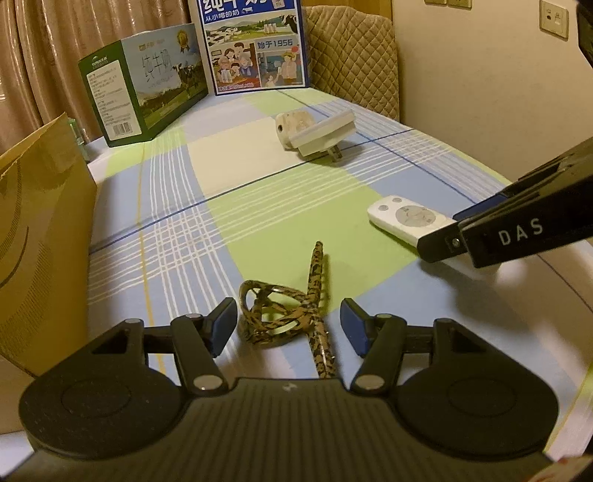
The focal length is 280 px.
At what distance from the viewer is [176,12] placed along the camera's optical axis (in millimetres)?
950

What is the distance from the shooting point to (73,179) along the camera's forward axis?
25.0 cm

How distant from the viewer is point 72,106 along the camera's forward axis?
0.942 metres

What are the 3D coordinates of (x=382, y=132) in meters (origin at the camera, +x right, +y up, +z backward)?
(0.132, 0.146, -0.357)

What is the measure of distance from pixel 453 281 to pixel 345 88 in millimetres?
697

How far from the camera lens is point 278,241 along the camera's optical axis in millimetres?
224

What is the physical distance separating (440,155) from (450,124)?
1.973 feet

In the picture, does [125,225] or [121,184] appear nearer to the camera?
[125,225]

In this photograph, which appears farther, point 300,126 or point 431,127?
point 431,127

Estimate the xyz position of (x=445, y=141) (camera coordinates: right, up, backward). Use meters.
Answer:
(0.522, 0.314, -0.782)

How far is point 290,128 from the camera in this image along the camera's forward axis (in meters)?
0.312

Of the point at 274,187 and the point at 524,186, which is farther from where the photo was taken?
the point at 274,187

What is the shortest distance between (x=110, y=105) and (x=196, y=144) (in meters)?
0.212

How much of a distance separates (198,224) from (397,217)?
177mm

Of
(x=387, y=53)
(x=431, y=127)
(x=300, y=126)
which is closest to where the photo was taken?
(x=300, y=126)

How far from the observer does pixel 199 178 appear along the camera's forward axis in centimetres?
31.4

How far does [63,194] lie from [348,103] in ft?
1.506

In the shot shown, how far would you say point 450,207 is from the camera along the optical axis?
23.0 cm

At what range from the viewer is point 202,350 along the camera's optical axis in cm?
7.5

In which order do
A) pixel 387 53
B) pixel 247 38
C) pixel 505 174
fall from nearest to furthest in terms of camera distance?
pixel 247 38
pixel 505 174
pixel 387 53

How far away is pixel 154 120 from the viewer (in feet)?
1.432

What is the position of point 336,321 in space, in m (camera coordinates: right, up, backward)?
(0.029, -0.053, -0.165)

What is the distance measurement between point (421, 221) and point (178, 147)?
0.364 meters
